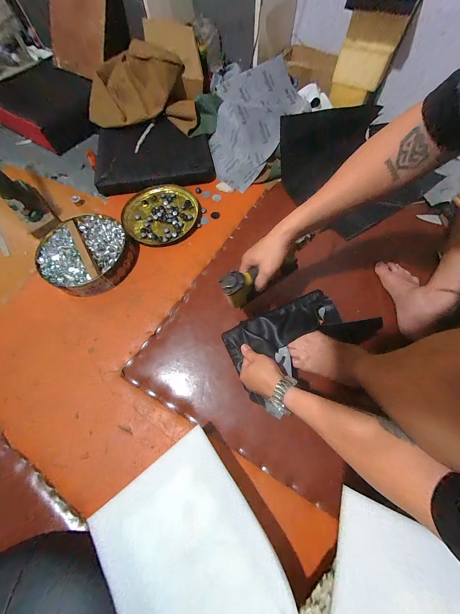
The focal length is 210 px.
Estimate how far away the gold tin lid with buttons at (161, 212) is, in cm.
70.4
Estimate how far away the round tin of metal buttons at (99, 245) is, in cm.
62.4
